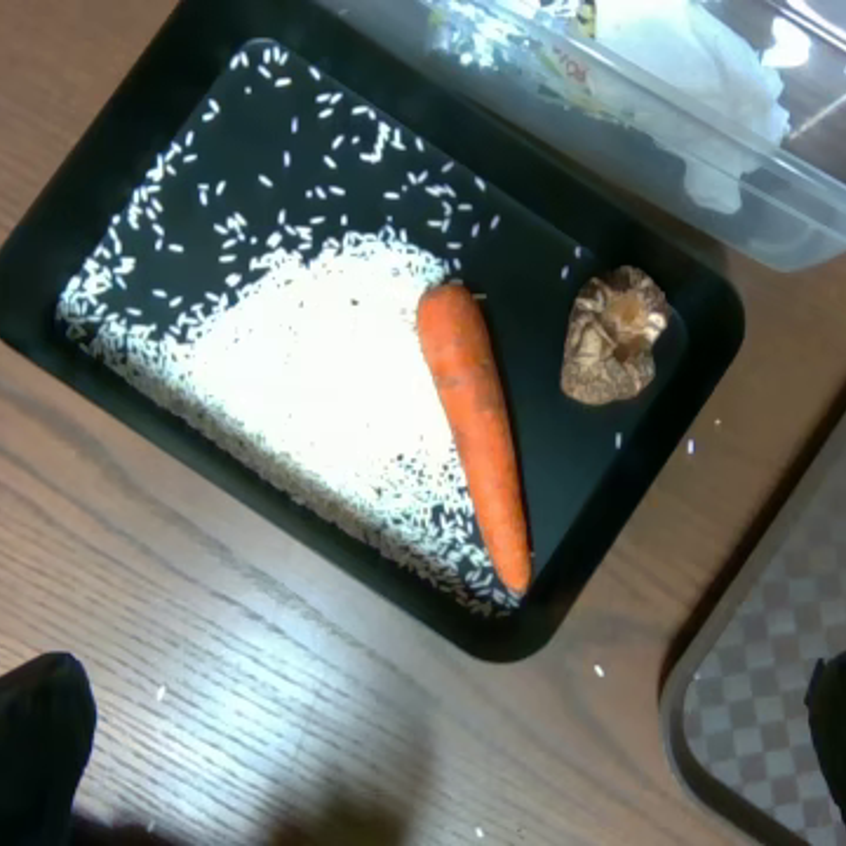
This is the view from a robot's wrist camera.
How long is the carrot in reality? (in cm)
13.1 centimetres.

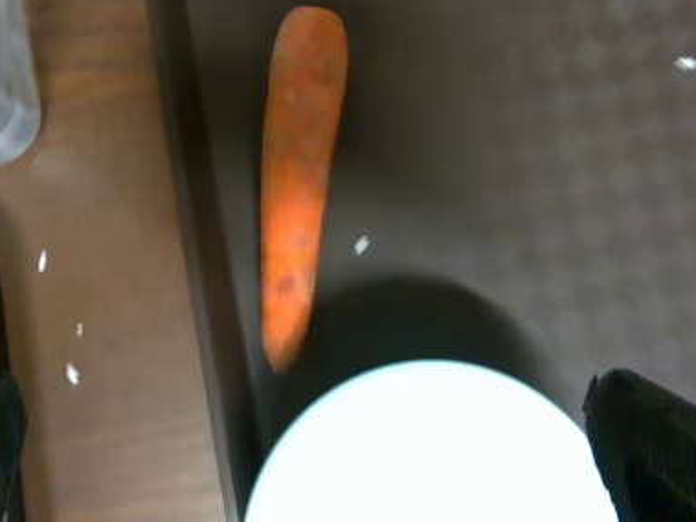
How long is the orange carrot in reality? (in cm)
13.7 centimetres.

